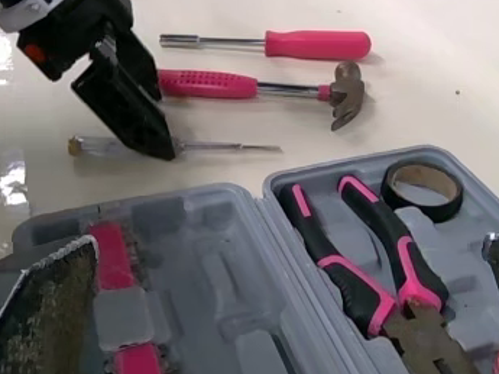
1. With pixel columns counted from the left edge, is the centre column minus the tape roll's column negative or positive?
negative
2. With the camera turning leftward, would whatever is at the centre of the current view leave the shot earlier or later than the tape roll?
later
